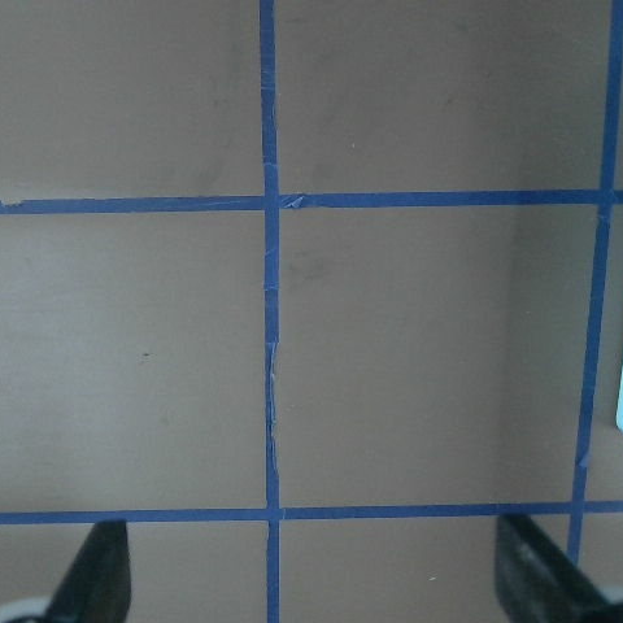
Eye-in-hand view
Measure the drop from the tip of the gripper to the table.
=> I'd estimate 28.9 centimeters.
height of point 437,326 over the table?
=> It's 0.0 centimeters up.
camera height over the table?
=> It's 43.6 centimeters up.
